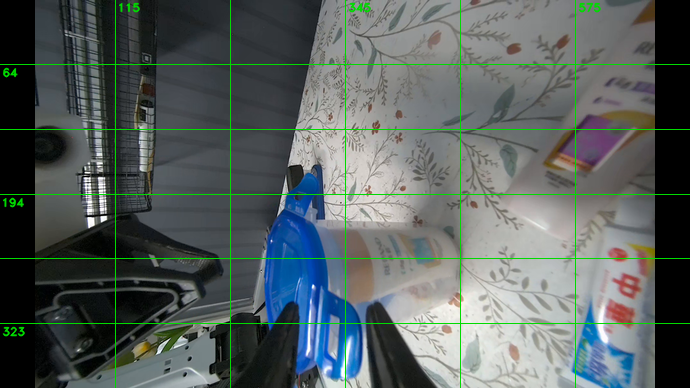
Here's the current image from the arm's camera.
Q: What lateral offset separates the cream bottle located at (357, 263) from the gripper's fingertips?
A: Right by 1.2 cm
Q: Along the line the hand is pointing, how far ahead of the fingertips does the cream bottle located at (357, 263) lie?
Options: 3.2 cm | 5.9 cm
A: 3.2 cm
